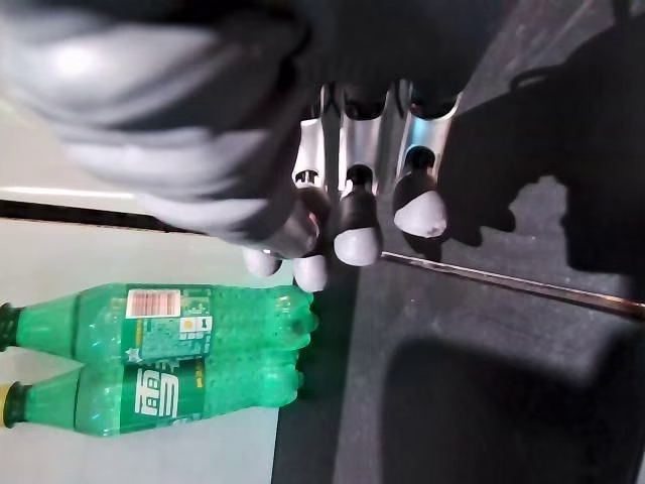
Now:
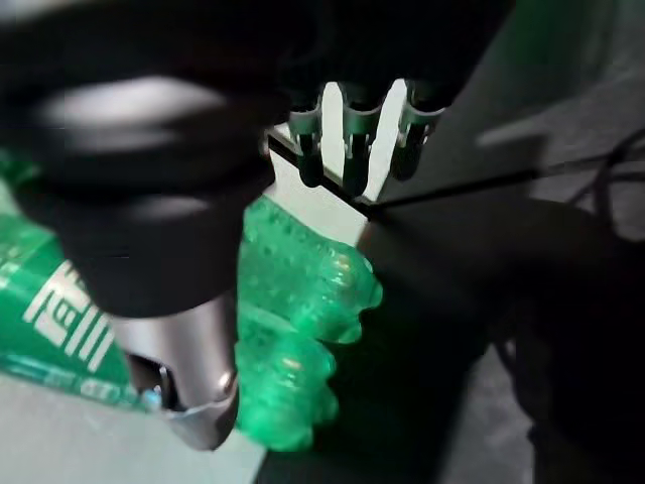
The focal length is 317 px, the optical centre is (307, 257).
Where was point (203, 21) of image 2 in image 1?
on the gripper
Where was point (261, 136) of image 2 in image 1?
on the gripper
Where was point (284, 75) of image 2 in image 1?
on the gripper
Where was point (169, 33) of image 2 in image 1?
on the gripper
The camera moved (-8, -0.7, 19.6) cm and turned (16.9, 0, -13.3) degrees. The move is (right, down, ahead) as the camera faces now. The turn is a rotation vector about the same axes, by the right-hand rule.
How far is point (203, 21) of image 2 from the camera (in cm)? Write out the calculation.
Match in image 1: it moves with the camera, so can't triangulate
Depth ≈ 4.0 cm
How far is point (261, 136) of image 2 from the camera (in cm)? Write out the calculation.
Match in image 1: it moves with the camera, so can't triangulate
Depth ≈ 5.7 cm
